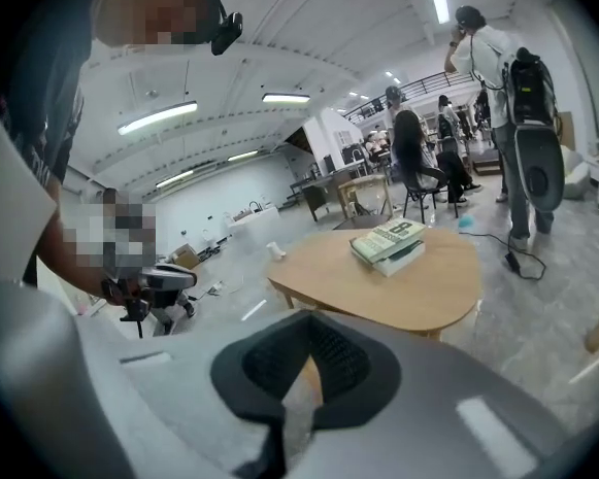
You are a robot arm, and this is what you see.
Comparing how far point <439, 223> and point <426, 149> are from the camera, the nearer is point <426, 149>.
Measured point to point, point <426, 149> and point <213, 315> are 2.58 m apart.
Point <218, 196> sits 4.84 m from the camera.
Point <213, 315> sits 1.50 m from the camera.
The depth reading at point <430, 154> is 1.05 m.
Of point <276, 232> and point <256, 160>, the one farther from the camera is point <256, 160>.
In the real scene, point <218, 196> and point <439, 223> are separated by 5.65 m, point to point.
